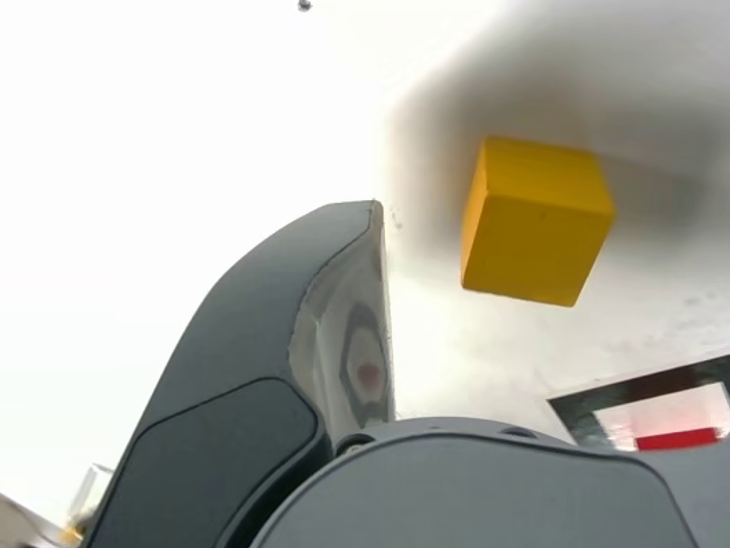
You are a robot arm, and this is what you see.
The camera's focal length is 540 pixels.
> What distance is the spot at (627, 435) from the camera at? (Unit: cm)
Looks like 29.1 cm.
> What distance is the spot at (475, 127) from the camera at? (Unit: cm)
Looks like 19.0 cm.
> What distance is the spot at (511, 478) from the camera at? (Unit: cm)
Looks like 5.6 cm.
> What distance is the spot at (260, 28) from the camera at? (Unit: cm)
Looks like 17.9 cm.
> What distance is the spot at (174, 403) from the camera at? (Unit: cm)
Looks like 7.5 cm.
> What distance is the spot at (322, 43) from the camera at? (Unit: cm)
Looks like 17.9 cm.
